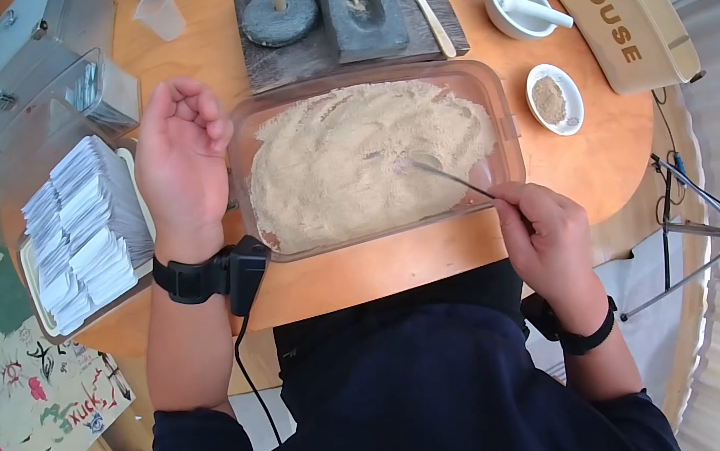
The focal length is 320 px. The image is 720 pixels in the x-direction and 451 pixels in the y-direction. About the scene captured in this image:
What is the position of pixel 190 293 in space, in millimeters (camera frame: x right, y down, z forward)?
(-137, 52, 225)

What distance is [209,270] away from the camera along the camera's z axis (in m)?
0.236

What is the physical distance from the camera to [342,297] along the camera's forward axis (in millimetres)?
324

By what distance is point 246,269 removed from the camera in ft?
0.803

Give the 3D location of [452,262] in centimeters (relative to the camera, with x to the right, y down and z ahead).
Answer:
(10.1, 4.0, 33.6)

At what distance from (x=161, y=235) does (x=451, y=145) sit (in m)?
0.284

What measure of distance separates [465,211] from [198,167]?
0.268 m

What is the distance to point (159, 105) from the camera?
0.171 meters

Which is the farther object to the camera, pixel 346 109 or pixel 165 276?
pixel 346 109

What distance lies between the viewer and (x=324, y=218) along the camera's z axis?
1.001 feet

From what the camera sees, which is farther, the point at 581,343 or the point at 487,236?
the point at 487,236

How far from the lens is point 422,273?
0.332 meters

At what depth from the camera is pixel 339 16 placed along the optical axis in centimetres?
22.1

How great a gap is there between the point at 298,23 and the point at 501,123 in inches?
9.37

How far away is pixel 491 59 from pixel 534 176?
157mm

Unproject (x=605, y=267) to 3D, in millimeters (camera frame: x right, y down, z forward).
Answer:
(1112, 174, 1115)

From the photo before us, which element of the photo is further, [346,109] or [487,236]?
[487,236]

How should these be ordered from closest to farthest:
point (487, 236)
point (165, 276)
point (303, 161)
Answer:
point (165, 276) < point (303, 161) < point (487, 236)

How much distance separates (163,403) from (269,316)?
0.156 metres

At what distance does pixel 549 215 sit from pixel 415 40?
21.2 cm

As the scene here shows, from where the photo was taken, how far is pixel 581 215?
21.9cm

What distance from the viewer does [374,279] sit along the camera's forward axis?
32.5 centimetres

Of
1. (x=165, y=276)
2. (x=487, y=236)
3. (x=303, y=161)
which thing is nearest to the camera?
(x=165, y=276)
